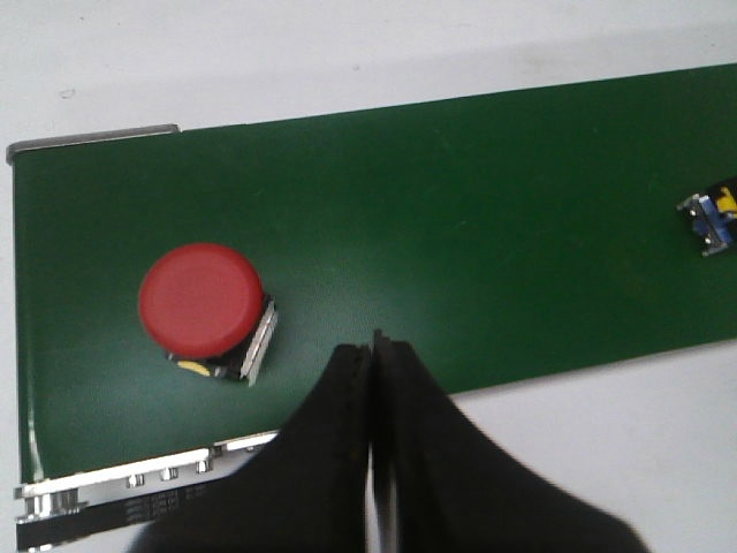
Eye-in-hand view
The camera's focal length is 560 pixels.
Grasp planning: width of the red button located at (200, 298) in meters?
0.042 meters
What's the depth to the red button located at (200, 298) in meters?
0.204 meters
